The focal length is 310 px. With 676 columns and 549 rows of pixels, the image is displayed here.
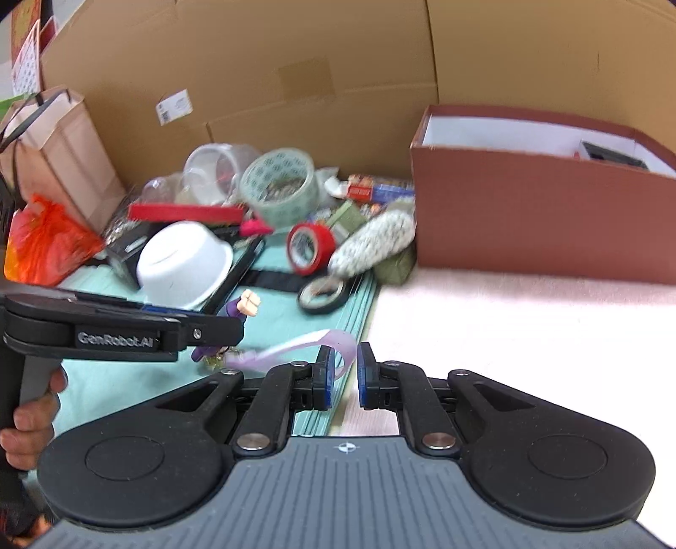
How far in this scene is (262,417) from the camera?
65 mm

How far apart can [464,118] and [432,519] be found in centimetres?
38.0

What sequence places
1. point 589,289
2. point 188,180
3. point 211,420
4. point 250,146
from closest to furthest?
1. point 211,420
2. point 589,289
3. point 188,180
4. point 250,146

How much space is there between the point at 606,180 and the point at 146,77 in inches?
24.33

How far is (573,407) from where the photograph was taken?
137mm

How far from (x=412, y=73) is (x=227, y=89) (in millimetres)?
256

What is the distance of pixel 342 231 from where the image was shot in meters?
0.295

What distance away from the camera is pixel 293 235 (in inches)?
11.48

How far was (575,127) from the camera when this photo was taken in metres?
0.274

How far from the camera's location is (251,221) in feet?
1.231

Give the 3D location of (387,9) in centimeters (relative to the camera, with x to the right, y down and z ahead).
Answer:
(4.8, -30.5, 26.9)

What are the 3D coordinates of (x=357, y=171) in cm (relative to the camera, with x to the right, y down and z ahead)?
(1.6, -13.9, 41.6)

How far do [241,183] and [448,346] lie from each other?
292 mm

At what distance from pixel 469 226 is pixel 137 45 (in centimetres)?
57.1

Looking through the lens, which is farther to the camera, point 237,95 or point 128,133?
point 128,133

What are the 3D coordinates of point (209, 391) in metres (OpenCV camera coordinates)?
(-0.039, 0.033, 0.080)

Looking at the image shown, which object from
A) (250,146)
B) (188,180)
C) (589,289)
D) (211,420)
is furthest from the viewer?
(250,146)

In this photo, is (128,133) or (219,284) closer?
(219,284)

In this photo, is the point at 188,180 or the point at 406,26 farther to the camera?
the point at 188,180

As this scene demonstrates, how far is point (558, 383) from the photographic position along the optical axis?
5.99 inches

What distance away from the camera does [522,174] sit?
18.1 cm

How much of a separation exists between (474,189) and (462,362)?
0.382ft

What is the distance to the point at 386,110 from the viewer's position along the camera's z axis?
1.157 feet
